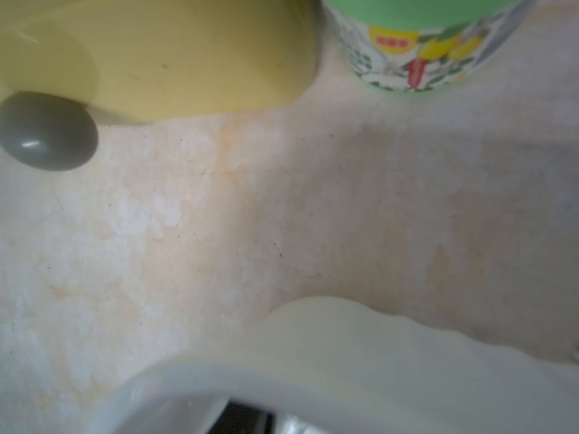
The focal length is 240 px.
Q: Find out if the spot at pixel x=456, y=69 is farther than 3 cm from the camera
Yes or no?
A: yes
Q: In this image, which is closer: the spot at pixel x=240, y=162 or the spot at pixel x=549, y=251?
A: the spot at pixel x=549, y=251
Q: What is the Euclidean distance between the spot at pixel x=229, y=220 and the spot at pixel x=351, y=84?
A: approx. 7.0 cm
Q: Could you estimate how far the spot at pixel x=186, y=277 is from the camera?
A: approx. 11.8 cm
